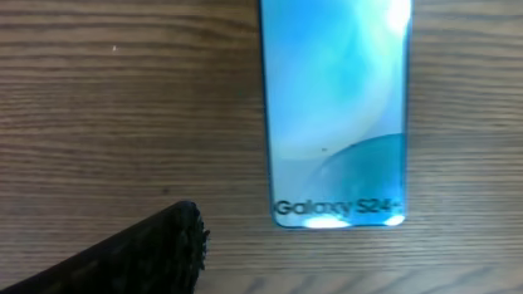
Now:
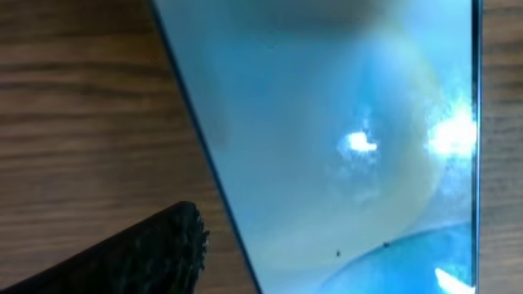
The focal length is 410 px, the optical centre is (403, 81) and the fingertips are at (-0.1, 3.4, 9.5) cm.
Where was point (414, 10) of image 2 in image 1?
[379, 5]
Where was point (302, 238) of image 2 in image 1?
[305, 135]
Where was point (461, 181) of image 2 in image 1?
[396, 109]
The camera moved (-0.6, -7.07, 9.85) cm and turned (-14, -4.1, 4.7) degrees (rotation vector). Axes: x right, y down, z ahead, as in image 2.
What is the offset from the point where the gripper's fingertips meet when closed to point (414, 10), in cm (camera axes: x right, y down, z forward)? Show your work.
In image 1: (379, 5)
Lens distortion: small
Without the rotation = (379, 5) rotated by (14, 4.1, -4.7) degrees = (397, -104)
Parallax in y = -104 - 10 = -114 px
Pixels from centre = -104 - 81 = -185 px
Depth = (focal length · move down - pixels from centre · move ahead) / parallax = (410 · (-7.07) - (-185) · 9.85) / (-114) = (-2898.7 - (-1822.25)) / (-114) = -1076.45 / (-114) = 9.4 cm
Right of the camera = (x - centre x) · depth / focal length = (414 - 403) · 9.4 / 410 = 0.3 cm
Down from the camera = (y - centre y) · depth / focal length = (10 - 81) · 9.4 / 410 = -1.6 cm
Offset = (right, down, depth) - fingertips = (0.3, -1.6, 9.4) - (-0.1, 3.4, 9.5) = (0.4, -5.0, -0.1) cm
Would the fingertips close on that exact spot? no
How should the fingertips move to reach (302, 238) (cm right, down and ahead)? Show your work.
In image 1: (305, 135)
Lens distortion: small
Without the rotation = (305, 135) rotated by (14, 4.1, -4.7) degrees = (337, 41)
Parallax in y = 41 - 238 = -197 px
Pixels from centre = 41 - 81 = -40 px
Depth = (focal length · move down - pixels from centre · move ahead) / parallax = (410 · (-7.07) - (-40) · 9.85) / (-197) = (-2898.7 - (-394)) / (-197) = -2504.7 / (-197) = 12.7 cm
Right of the camera = (x - centre x) · depth / focal length = (302 - 403) · 12.7 / 410 = -3.1 cm
Down from the camera = (y - centre y) · depth / focal length = (238 - 81) · 12.7 / 410 = 4.9 cm
Offset = (right, down, depth) - fingertips = (-3.1, 4.9, 12.7) - (-0.1, 3.4, 9.5) = (-3.0, 1.5, 3.2) cm
Would the fingertips close on that exact spot? no
